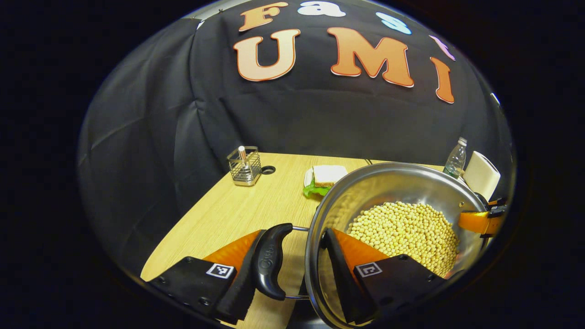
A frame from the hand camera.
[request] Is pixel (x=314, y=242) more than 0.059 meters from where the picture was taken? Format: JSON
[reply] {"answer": true}
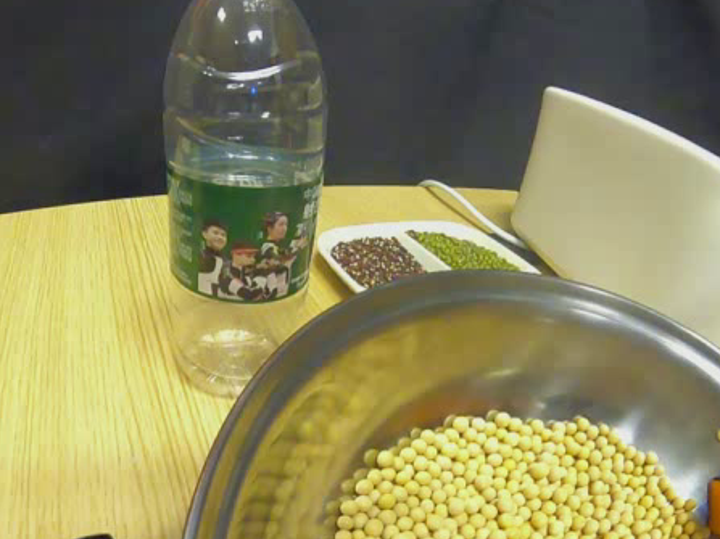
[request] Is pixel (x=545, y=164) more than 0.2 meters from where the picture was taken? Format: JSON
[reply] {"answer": true}
